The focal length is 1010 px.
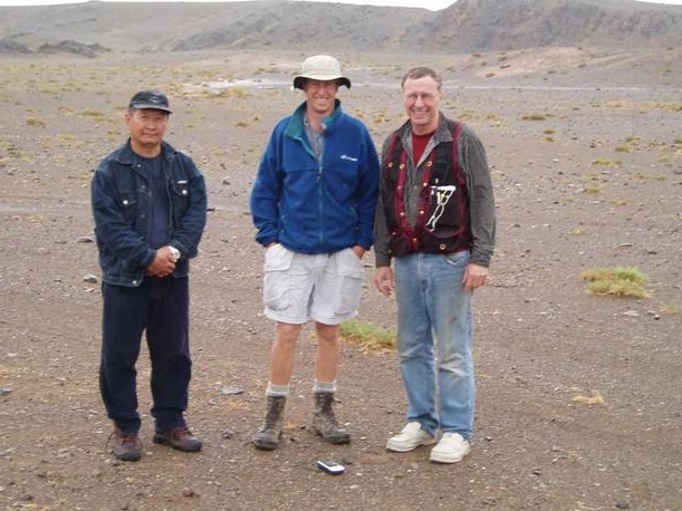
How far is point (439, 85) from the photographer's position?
4959 mm

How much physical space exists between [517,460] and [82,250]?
6833 millimetres

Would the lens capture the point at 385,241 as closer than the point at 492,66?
Yes

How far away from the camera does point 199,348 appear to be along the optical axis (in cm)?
745

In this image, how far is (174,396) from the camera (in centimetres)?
530

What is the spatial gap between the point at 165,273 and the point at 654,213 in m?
10.3

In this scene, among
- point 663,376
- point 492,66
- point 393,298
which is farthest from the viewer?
point 492,66

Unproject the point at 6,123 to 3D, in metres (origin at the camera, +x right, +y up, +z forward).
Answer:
(-8.26, 3.26, 24.97)

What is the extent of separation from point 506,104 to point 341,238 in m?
30.1

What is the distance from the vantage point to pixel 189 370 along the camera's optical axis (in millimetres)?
5342

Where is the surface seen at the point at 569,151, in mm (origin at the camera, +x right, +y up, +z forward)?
(4671, 2130, 20629)

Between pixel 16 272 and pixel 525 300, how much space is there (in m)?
4.85

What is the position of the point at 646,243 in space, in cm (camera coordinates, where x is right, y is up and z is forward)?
(361, 14, 1193)

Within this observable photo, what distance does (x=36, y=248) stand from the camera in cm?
1103

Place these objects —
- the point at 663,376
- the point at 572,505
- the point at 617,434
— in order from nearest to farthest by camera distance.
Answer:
the point at 572,505
the point at 617,434
the point at 663,376

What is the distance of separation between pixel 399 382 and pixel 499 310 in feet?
7.95

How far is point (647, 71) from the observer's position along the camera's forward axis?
4622 cm

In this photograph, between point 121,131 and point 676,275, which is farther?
point 121,131

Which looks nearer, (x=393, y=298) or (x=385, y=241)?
(x=385, y=241)

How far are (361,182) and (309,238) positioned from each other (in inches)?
16.4

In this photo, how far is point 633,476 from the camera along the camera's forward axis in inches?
202

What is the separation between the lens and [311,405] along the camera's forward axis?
6.15 m

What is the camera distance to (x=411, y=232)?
200 inches
